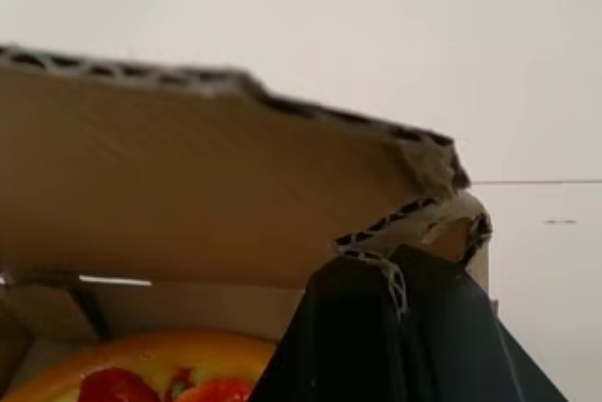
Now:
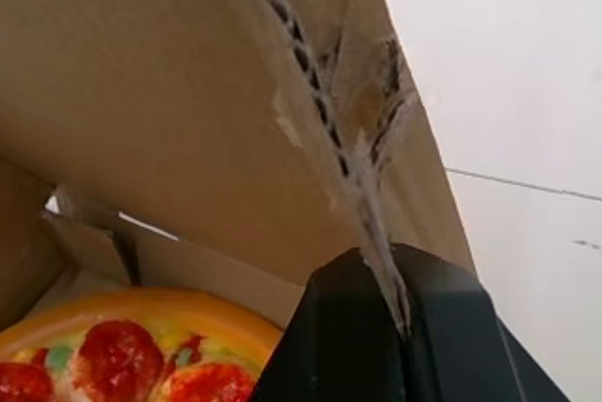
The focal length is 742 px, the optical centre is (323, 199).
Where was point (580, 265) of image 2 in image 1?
[553, 237]
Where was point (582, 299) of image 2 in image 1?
[563, 266]
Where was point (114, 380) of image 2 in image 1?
out of view
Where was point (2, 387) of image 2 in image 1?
out of view
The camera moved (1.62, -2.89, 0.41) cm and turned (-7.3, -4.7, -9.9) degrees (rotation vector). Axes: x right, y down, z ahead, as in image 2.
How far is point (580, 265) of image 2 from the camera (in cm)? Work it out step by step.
Match in image 1: (553, 237)
Lens distortion: small
With the camera's turn undone = (553, 237) rotated by (7.3, 4.7, 9.9) degrees = (619, 188)
Disparity in y = 188 - 265 = -77 px
Pixels from centre = 188 - 199 = -11 px
Depth = (focal length · move down - pixels from centre · move ahead) / disparity = (742 · (-2.89) - (-11) · 0.41) / (-77) = (-2144.38 - (-4.51)) / (-77) = -2139.87 / (-77) = 27.8 cm
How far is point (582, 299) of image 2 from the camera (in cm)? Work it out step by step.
Match in image 1: (563, 266)
Lens distortion: small
With the camera's turn undone = (563, 266) rotated by (7.3, 4.7, 9.9) degrees = (623, 219)
Disparity in y = 219 - 299 = -80 px
Pixels from centre = 219 - 199 = 20 px
Depth = (focal length · move down - pixels from centre · move ahead) / disparity = (742 · (-2.89) - 20 · 0.41) / (-80) = (-2144.38 - 8.2) / (-80) = -2152.58 / (-80) = 26.9 cm
